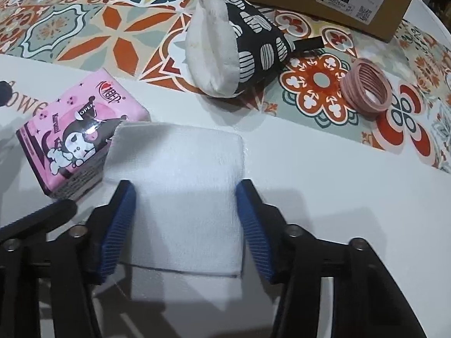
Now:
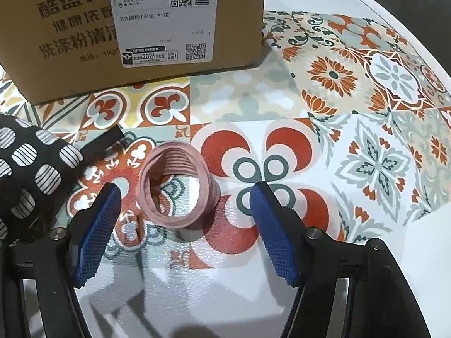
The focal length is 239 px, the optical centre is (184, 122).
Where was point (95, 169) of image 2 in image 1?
[298, 61]
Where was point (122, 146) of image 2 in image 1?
[316, 53]
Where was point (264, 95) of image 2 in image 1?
[394, 62]
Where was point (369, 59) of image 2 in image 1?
[446, 73]
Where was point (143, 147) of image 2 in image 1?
[333, 59]
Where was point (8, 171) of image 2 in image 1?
[259, 26]
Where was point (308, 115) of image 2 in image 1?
[417, 86]
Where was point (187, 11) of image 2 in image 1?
out of view
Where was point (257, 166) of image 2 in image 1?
[397, 100]
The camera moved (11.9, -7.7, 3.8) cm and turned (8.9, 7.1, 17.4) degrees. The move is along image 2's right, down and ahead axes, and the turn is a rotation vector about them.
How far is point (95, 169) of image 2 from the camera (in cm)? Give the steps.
Match in image 1: (298, 61)
Lens distortion: too large to triangulate
Depth by eye ≈ 15.5 cm
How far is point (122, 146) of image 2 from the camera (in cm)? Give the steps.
Match in image 1: (316, 53)
Lens distortion: too large to triangulate
Depth by eye ≈ 16.6 cm
